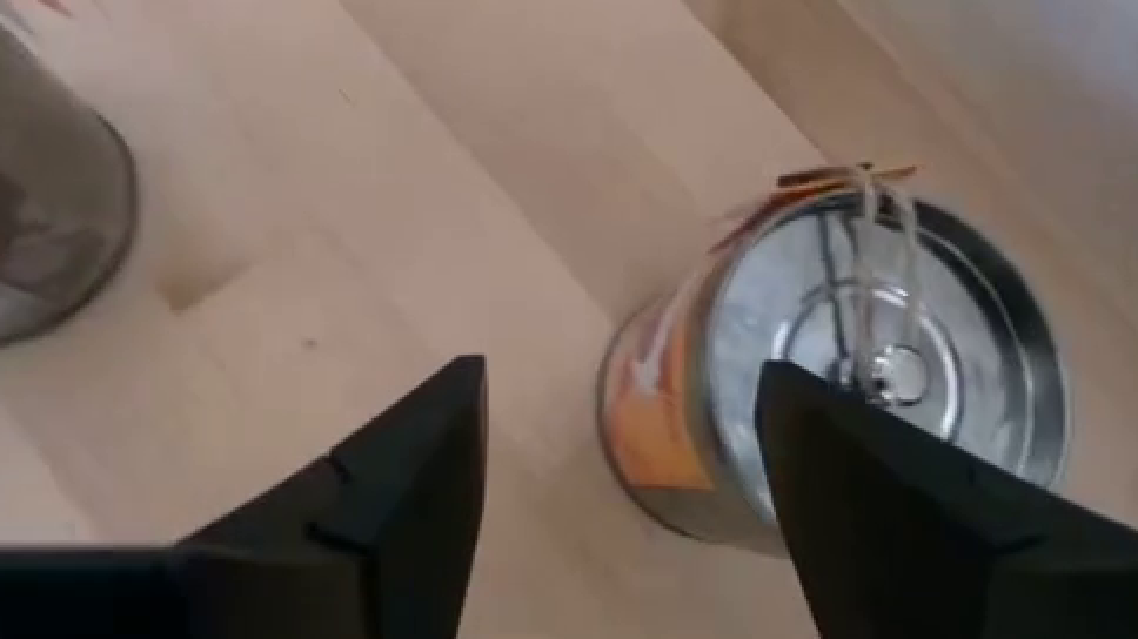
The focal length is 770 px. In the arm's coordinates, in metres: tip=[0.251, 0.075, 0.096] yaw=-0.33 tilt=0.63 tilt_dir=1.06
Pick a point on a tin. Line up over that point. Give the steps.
Tin: pixel (873, 362)
Where the gripper would land: (543, 428)
Error right in the image ≈ 0.054 m
Error up in the image ≈ 0.009 m
Image right, in the arm's axes = (cos(yaw), sin(yaw)) = (cos(-0.33), sin(-0.33)) = (0.946, -0.324)
Image up, in the arm's axes = (-sin(yaw), cos(yaw)) = (0.324, 0.946)
Move = error right × image right + error up × image up = 0.054 × (0.946, -0.324) + 0.009 × (0.324, 0.946) = (0.054, -0.009) m
Target = tip + move = (0.251, 0.075) + (0.054, -0.009) = (0.305, 0.066) m
Distance to move = √(0.054² + (-0.009)²) = 0.055 m
Lined up before moving (within 0.02 m)? 0.055 ≥ 0.02, so no
